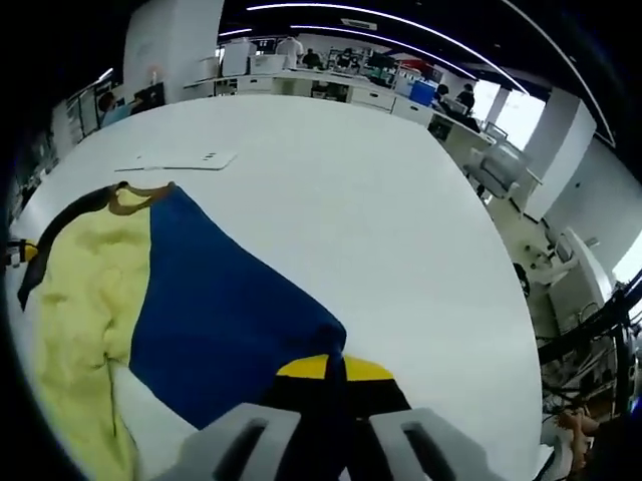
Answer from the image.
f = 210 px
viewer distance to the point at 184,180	22 centimetres
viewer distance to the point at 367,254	20 centimetres
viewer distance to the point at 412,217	25 centimetres
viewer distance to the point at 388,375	8 centimetres
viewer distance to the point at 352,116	51 centimetres
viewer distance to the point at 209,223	17 centimetres
